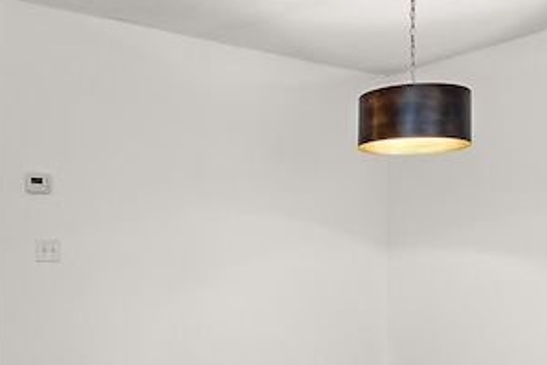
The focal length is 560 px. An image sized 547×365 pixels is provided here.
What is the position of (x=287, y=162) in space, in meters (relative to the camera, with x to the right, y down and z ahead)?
(0.09, -0.14, 4.30)

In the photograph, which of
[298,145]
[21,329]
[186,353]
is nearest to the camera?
[21,329]

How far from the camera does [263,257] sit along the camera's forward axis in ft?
13.5

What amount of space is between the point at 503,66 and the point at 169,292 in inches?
109

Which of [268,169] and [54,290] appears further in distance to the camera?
[268,169]

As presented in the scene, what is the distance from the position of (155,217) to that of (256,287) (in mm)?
957

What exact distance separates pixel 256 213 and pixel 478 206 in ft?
5.29

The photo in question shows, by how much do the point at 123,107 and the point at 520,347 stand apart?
121 inches

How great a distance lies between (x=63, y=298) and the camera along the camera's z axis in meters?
3.16

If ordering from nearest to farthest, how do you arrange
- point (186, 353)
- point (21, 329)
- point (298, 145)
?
point (21, 329) < point (186, 353) < point (298, 145)

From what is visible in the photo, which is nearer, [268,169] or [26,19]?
[26,19]

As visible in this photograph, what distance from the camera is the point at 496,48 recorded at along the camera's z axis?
4178mm

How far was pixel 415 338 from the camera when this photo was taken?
180 inches

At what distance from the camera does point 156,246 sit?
3.58m

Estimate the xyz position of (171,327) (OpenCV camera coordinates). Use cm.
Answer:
(-68, 96, 359)

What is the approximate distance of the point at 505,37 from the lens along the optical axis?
4.02 m

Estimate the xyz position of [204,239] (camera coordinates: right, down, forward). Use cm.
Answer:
(-48, 40, 380)

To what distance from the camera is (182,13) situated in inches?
136

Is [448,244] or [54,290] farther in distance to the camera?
[448,244]

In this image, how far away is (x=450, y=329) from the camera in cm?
431

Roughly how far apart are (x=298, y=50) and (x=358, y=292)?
1991 millimetres

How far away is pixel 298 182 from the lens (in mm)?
4358

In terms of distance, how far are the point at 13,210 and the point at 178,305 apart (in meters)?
1.22
